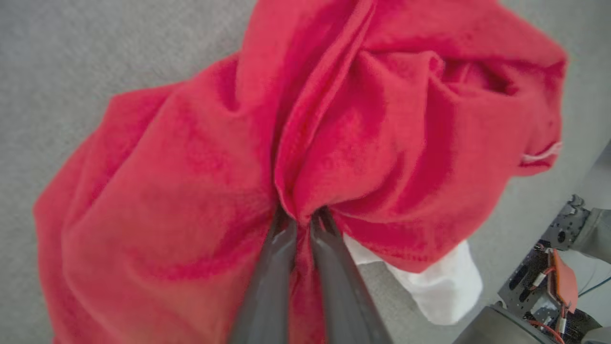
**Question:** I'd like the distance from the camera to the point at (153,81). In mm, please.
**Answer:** The point at (153,81) sits about 119 millimeters away.

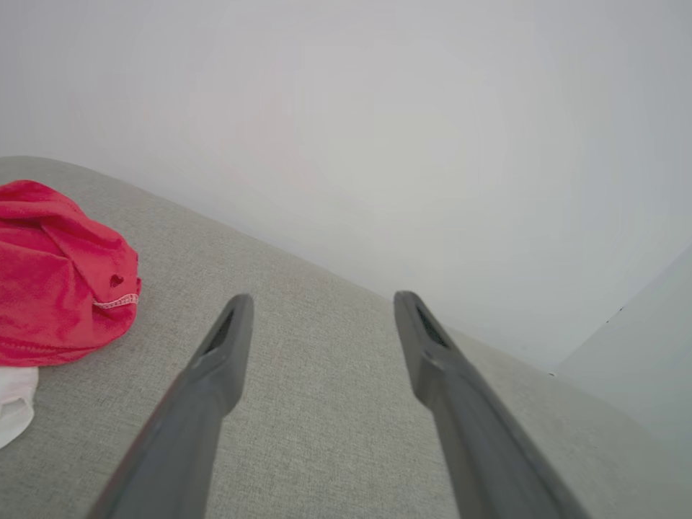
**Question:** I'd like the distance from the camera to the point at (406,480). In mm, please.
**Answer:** The point at (406,480) sits about 261 millimeters away.

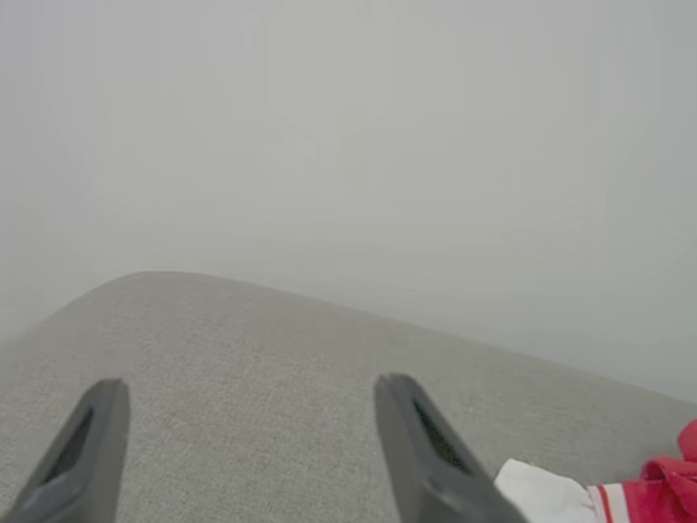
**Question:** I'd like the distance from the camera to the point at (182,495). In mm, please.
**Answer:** The point at (182,495) sits about 301 millimeters away.

